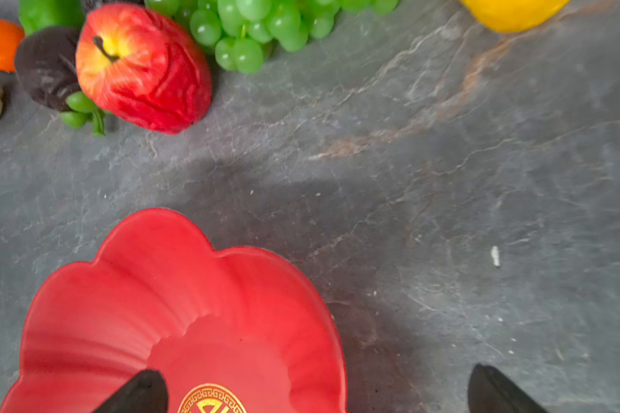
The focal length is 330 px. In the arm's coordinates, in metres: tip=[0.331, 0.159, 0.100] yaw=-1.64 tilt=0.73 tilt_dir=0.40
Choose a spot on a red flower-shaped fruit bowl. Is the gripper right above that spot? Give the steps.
Red flower-shaped fruit bowl: at (163, 302)
Going straight down, the gripper lands at: (374, 323)
Gap right in the image ≈ -0.135 m
Gap up in the image ≈ 0.008 m
Image right, in the arm's axes = (cos(yaw), sin(yaw)) = (cos(-1.64), sin(-1.64)) = (-0.069, -0.998)
Image up, in the arm's axes = (-sin(yaw), cos(yaw)) = (0.998, -0.069)
Move = gap right × image right + gap up × image up = -0.135 × (-0.069, -0.998) + 0.008 × (0.998, -0.069) = (0.017, 0.134) m
Goal = tip + move = (0.331, 0.159) + (0.017, 0.134) = (0.348, 0.293) m
Length of the move = √(0.017² + 0.134²) = 0.135 m
Lined up (within 0.02 m)? 0.135 ≥ 0.02, so no
